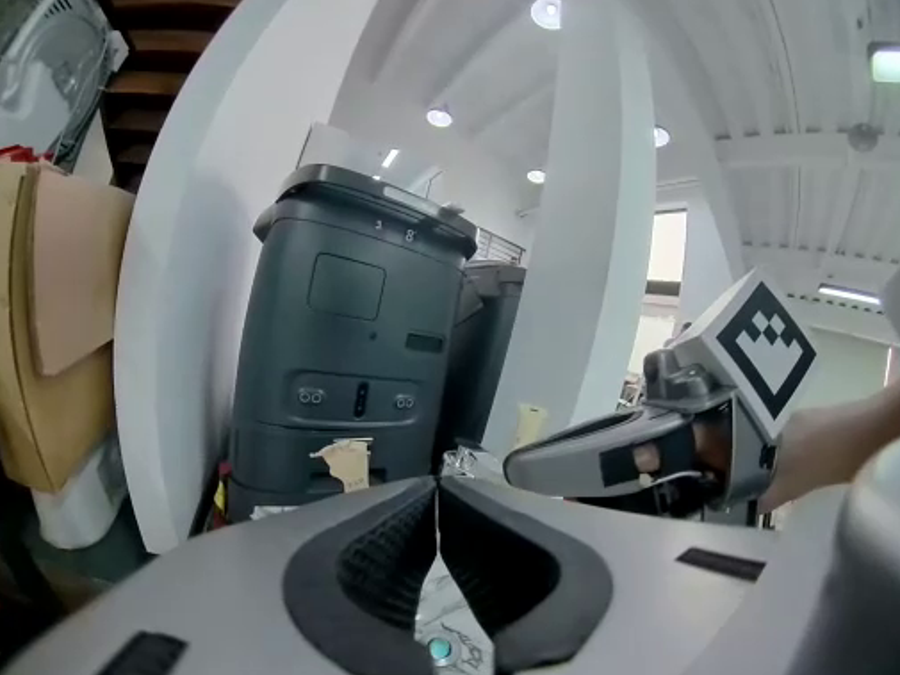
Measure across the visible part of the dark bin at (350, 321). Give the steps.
Physical size ≈ 50.4 cm
Edge pixels: (243, 338), (447, 363)
Size in pixels = √((447 − 243)² + (363 − 338)²) = 206 px
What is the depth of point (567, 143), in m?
0.59
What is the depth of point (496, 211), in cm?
584.2
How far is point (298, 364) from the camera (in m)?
0.54
